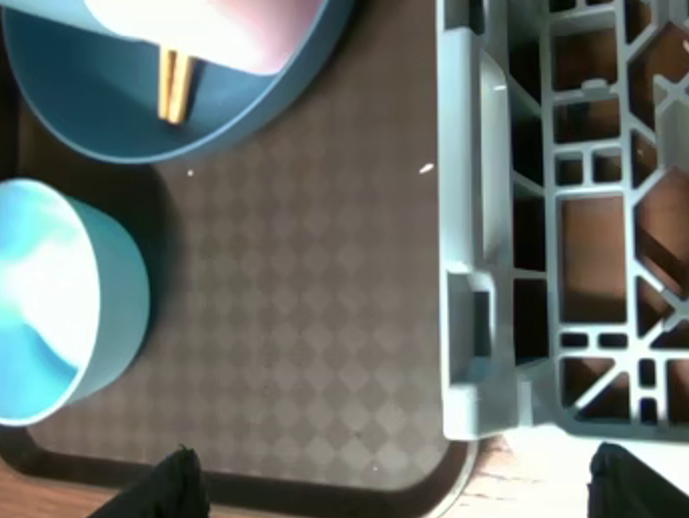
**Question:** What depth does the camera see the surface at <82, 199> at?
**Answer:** 0.37 m.

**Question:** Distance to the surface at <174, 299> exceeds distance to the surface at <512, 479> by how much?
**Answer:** 0.08 m.

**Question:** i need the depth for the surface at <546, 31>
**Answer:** 0.24 m.

